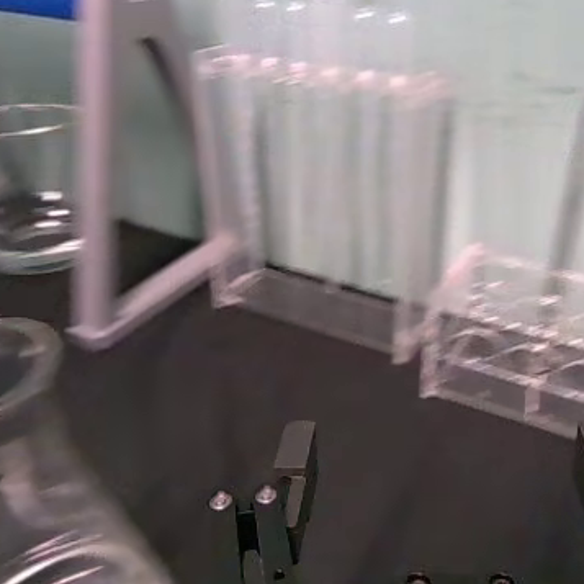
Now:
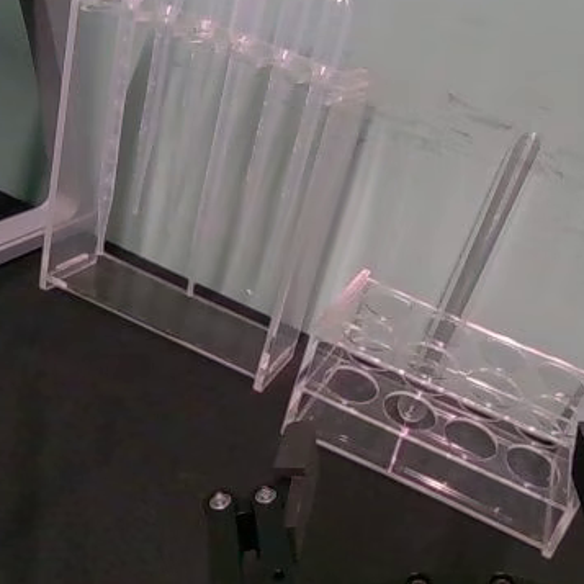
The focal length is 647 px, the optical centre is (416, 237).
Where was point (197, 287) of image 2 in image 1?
[339, 284]
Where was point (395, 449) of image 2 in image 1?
[522, 398]
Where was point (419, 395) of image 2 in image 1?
[536, 347]
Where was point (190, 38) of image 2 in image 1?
[290, 80]
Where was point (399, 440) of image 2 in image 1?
[525, 390]
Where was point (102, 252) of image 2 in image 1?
[264, 269]
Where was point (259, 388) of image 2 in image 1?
[400, 361]
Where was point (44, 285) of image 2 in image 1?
[216, 304]
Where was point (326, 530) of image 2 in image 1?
[471, 469]
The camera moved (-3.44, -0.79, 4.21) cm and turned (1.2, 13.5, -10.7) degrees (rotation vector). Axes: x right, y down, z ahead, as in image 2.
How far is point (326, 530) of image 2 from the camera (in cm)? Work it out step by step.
Match in image 1: (471, 469)
Lens distortion: small
With the camera's turn undone = (471, 469) rotated by (-1.2, -13.5, 10.7) degrees = (272, 480)
Parallax in x = 272 − 326 = -54 px
Pixels from centre = 272 − 416 = -144 px
Depth = (focal length × move right − pixels from centre × move ahead) ÷ parallax = (647 × (-3.44) − (-144) × 4.21) ÷ (-54) = (-2225.68 − (-606.24)) ÷ (-54) = -1619.44 ÷ (-54) = 30.0 cm
